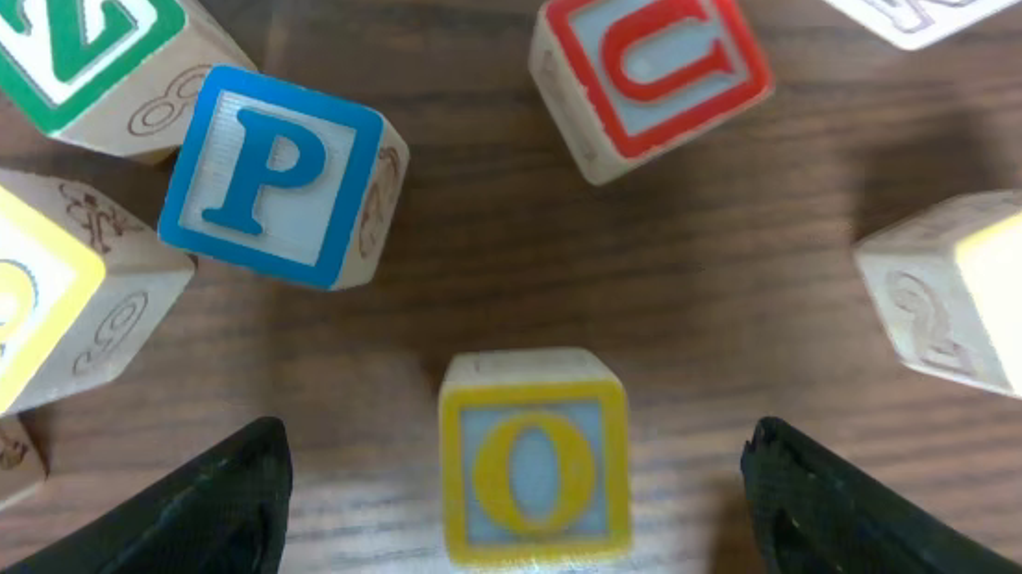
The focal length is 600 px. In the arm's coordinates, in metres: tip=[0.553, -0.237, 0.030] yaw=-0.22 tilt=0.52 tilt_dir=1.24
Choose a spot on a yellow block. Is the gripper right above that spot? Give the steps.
Yellow block: pixel (10, 276)
Where the gripper would land: (507, 455)
Gap right in the picture ≈ -0.077 m
Gap up in the picture ≈ 0.028 m
Picture right, in the arm's axes = (cos(yaw), sin(yaw)) = (cos(-0.22), sin(-0.22)) = (0.976, -0.218)
Picture up, in the arm's axes = (-sin(yaw), cos(yaw)) = (0.218, 0.976)
Move = gap right * picture right + gap up * picture up = -0.077 * (0.976, -0.218) + 0.028 * (0.218, 0.976) = (-0.069, 0.044) m
Target = tip + move = (0.553, -0.237) + (-0.069, 0.044) = (0.484, -0.193) m
Distance to move = sqrt((-0.069)^2 + 0.044^2) = 0.082 m
Lined up (within 0.02 m)? 0.082 >= 0.02, so no
